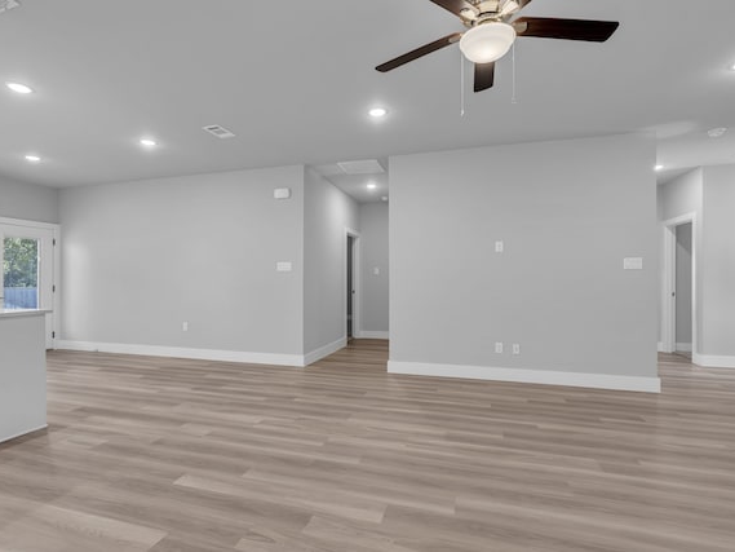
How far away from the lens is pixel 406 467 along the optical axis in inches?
98.7

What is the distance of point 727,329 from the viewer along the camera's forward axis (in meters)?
5.67

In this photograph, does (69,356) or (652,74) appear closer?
(652,74)

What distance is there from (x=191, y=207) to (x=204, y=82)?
127 inches

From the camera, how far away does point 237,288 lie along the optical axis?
577 cm

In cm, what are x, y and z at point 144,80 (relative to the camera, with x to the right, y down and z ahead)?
(-180, -156, 311)

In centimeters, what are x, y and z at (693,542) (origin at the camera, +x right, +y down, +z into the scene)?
(146, 120, 182)

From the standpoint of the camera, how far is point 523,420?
3372 millimetres

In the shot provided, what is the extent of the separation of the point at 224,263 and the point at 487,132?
4009mm

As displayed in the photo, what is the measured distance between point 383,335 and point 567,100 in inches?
226

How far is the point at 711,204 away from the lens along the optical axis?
572 centimetres

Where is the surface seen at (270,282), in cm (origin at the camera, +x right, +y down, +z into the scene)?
(-139, 9, 561)

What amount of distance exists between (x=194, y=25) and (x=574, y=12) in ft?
7.57

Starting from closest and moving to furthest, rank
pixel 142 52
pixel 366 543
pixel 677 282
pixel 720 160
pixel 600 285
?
pixel 366 543 → pixel 142 52 → pixel 600 285 → pixel 720 160 → pixel 677 282

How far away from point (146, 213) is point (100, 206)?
101 centimetres

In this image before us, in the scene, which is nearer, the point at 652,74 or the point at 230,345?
the point at 652,74

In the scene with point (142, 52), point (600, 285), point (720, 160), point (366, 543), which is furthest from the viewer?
point (720, 160)

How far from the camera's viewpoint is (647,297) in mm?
4356

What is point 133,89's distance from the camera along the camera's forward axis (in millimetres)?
3261

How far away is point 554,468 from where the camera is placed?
251 cm

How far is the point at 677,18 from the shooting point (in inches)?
96.3

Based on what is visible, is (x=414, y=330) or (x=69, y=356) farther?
(x=69, y=356)

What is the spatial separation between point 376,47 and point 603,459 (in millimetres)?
3155
